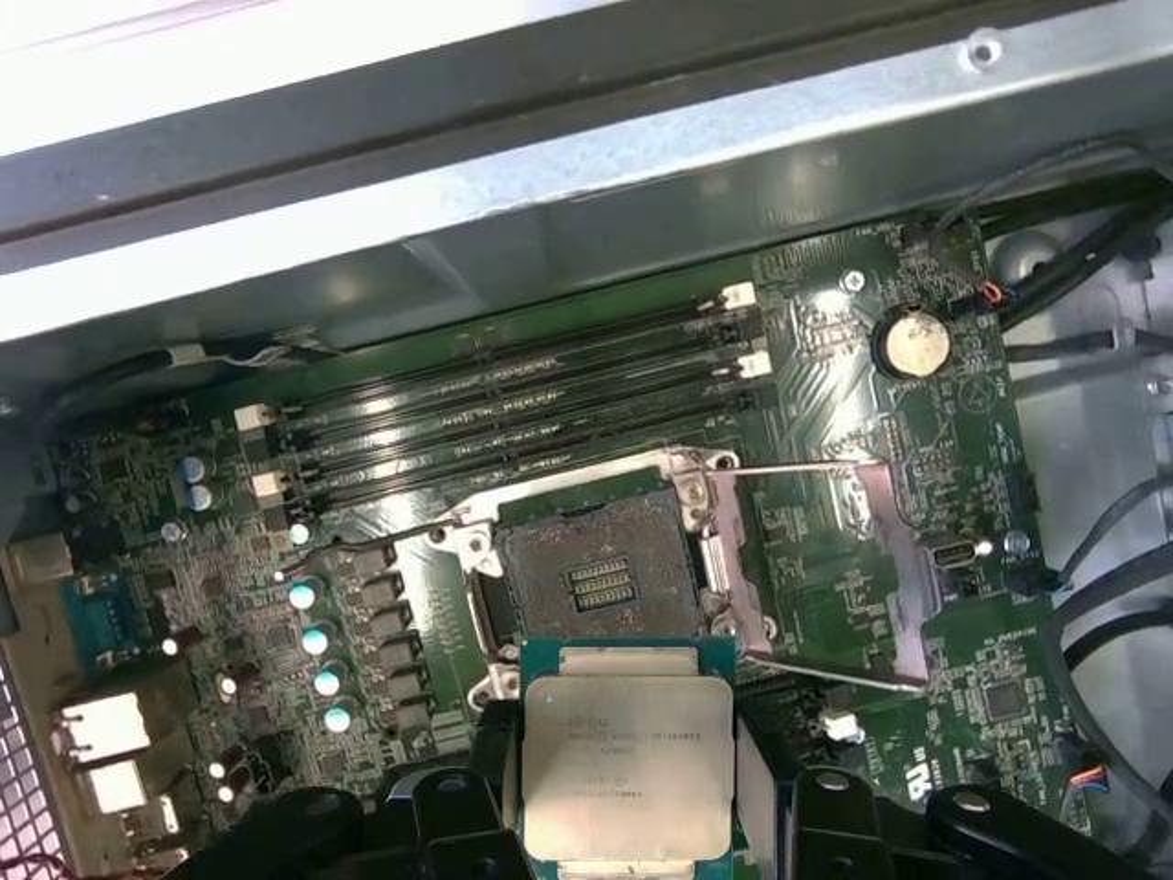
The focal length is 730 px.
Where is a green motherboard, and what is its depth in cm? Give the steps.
Pixel: (217, 499)
Endpoints: (187, 662), (1035, 507)
Apparent size = √((1035 - 187)² + (662 - 507)²) = 862 px
Physical size ≈ 28.1 cm
Depth = focal length · physical size / apparent size = 730 · 28.1 / 862 = 23.8 cm
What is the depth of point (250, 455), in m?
0.214
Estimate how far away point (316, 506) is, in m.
0.230
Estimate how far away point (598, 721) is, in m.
0.150
